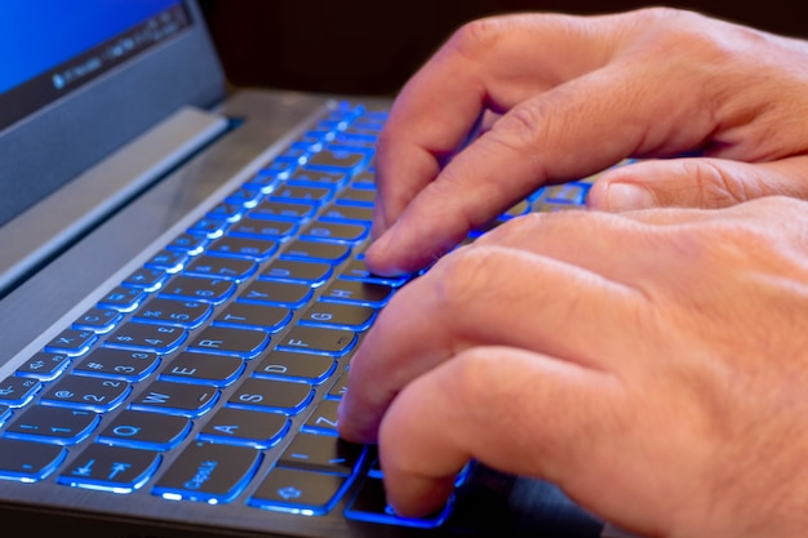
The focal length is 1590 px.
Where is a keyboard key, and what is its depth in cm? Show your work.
Position in the image: (208, 472)
Opposite edges: (152, 488), (260, 459)
Apparent size = √((260 - 152)² + (488 - 459)²) = 112 px
Real size ≈ 1.6 cm
Distance = focal length · real size / apparent size = 1590 · 1.6 / 112 = 22.7 cm
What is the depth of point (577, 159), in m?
0.29
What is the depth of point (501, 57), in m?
0.31
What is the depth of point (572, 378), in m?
0.21
